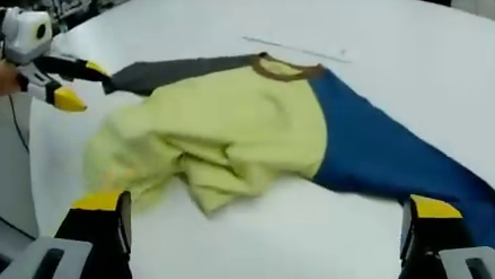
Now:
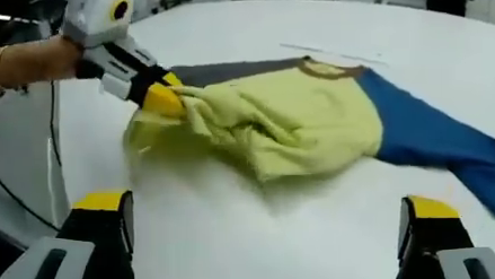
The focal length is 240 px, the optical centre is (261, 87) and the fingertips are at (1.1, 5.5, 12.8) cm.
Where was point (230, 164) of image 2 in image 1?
[170, 180]
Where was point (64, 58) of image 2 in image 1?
[8, 74]
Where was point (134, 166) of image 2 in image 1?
[92, 178]
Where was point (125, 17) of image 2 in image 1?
[45, 36]
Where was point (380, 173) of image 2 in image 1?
[319, 199]
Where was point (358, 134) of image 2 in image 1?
[298, 152]
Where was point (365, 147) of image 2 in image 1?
[304, 168]
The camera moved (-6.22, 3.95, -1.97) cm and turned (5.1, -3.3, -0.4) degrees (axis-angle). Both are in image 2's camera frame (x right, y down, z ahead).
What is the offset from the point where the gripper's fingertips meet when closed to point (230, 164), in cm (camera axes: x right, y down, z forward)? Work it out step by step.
Same point in image 1: (170, 180)
Lens distortion: too large to triangulate
Estimated depth ≈ 27.2 cm
Right of the camera ≈ -3.7 cm
Down from the camera ≈ 9.2 cm
Offset = (right, down, depth) - fingertips = (-3.7, 9.2, 27.2) - (1.1, 5.5, 12.8) = (-4.8, 3.7, 14.4) cm
Between the fingers? no
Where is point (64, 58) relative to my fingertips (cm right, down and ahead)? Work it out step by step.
Same point in image 1: (8, 74)
Lens distortion: too large to triangulate
Estimated depth ≈ 20.2 cm
Right of the camera ≈ -22.2 cm
Down from the camera ≈ -3.3 cm
Offset = (right, down, depth) - fingertips = (-22.2, -3.3, 20.2) - (1.1, 5.5, 12.8) = (-23.3, -8.8, 7.4) cm
Between the fingers? no
